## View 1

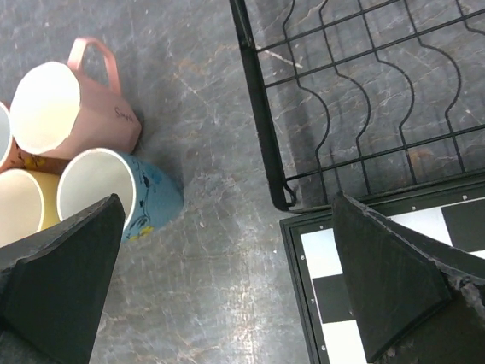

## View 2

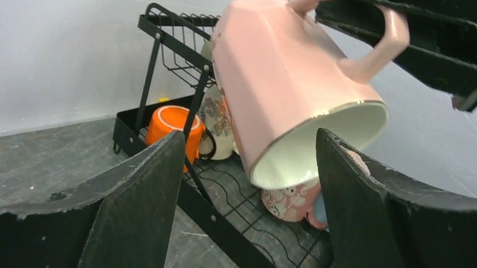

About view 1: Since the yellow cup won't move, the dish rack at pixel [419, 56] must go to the left in the image to meet it.
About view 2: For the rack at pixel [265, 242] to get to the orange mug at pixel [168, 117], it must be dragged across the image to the left.
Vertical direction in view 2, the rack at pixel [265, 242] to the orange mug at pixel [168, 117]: up.
